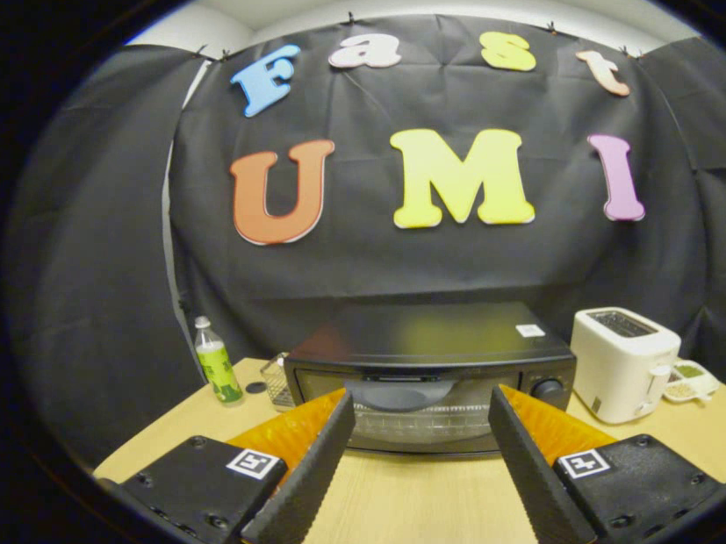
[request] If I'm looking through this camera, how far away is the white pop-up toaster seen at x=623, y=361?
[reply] 23.8 cm
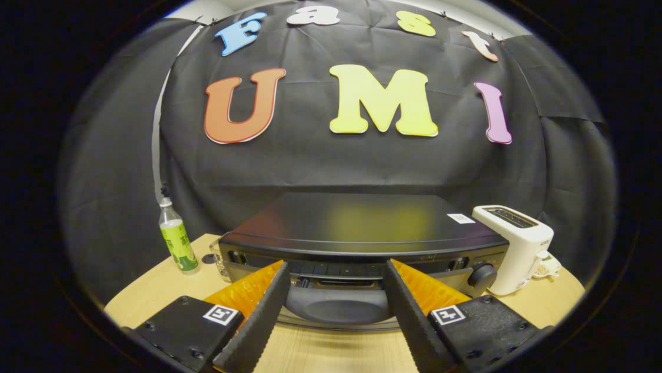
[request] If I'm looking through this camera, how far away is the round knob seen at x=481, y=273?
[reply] 13.5 cm
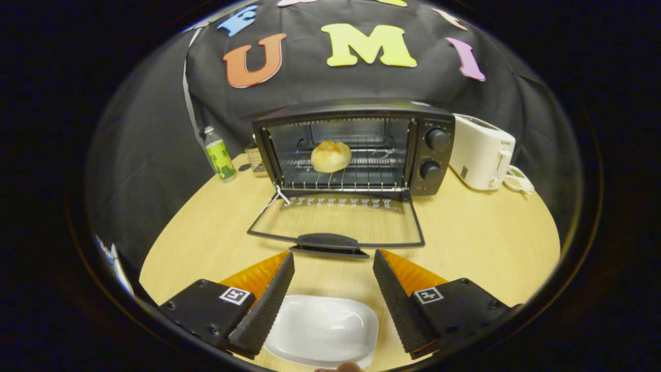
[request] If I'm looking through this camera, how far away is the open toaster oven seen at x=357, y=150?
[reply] 42.3 cm
